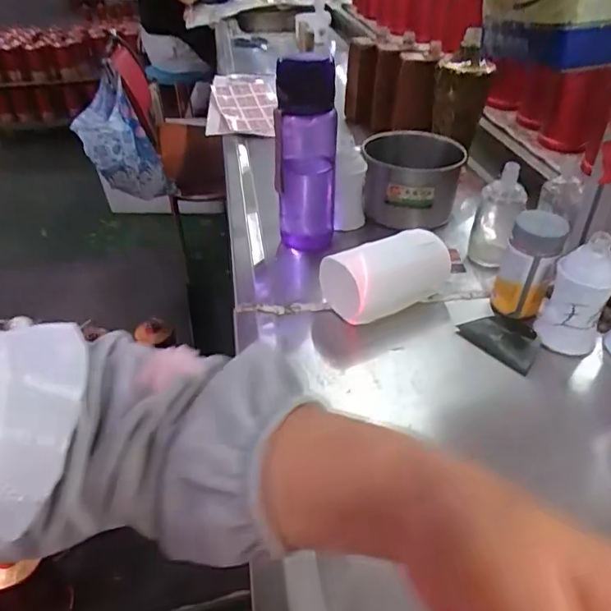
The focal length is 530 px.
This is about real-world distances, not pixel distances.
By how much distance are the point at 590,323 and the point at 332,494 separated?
40.1cm

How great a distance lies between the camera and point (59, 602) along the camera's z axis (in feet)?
2.918

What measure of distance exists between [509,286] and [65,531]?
1.535ft

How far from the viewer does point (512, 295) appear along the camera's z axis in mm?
561

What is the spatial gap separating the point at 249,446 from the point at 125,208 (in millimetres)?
2122

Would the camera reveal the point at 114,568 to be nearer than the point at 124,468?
No

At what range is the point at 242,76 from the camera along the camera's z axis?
1.118 metres

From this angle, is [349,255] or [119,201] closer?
[349,255]

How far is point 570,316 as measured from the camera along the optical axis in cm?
51.3

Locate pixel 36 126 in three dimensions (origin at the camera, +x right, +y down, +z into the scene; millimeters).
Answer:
(-1297, -861, 2532)

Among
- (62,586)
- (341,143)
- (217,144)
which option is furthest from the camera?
(217,144)

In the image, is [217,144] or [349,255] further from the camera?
[217,144]

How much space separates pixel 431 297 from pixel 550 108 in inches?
23.00

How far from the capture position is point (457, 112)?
87.4cm

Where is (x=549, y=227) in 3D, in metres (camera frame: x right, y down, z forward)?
(0.242, -0.077, 0.520)

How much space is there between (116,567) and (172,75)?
2.000 metres

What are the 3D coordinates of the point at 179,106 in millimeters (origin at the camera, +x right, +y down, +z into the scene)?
(-604, -954, 2516)

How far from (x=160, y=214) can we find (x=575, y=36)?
1.959 meters

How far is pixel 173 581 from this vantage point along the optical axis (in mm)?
923

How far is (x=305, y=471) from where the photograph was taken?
0.747 feet

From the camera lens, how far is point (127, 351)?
29.3 centimetres

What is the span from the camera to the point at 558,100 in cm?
93.4

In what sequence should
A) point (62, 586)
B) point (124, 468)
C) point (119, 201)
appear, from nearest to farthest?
point (124, 468), point (62, 586), point (119, 201)
